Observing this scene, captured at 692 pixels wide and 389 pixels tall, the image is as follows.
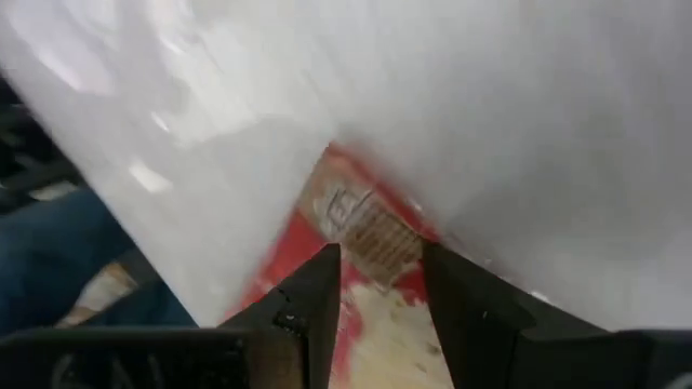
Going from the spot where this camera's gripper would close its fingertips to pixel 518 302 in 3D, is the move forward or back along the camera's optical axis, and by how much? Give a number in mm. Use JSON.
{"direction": "back", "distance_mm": 43}

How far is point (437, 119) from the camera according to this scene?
0.10 m

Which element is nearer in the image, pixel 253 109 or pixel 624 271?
pixel 624 271

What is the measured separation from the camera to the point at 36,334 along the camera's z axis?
3.5 cm

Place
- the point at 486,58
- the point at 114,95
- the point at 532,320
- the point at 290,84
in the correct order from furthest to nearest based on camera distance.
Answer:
the point at 114,95, the point at 290,84, the point at 486,58, the point at 532,320

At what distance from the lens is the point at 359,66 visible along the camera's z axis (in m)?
0.10

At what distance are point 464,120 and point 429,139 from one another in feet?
0.04

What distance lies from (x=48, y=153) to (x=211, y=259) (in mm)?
146

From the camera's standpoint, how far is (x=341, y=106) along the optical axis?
11.1 centimetres

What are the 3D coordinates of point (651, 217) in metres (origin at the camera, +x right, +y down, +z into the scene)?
(0.070, 0.005, 0.079)

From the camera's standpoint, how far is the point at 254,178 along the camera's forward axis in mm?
151

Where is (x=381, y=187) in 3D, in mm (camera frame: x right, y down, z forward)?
(11, -3, 117)

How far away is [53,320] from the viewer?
611 millimetres

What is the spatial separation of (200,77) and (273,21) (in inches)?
1.85

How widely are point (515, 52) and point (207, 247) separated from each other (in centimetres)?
18.2

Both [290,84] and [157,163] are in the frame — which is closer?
[290,84]

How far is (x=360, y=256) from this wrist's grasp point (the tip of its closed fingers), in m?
0.02

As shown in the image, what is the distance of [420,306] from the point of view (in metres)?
0.12

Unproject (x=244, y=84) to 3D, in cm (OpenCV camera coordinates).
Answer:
(-3.8, -4.1, 12.9)

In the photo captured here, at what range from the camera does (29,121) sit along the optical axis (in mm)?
241

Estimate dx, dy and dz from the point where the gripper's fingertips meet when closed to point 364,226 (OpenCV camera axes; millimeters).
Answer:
(-4, -8, 13)

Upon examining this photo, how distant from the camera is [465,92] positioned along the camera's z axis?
8.9cm

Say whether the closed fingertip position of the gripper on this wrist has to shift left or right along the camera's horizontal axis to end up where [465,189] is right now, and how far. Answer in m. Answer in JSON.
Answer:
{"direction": "right", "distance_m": 0.024}

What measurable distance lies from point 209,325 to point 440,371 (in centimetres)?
18.4

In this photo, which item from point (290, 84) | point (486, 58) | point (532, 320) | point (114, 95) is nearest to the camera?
point (532, 320)

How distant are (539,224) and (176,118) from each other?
0.502 ft

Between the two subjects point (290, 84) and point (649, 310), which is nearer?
point (649, 310)
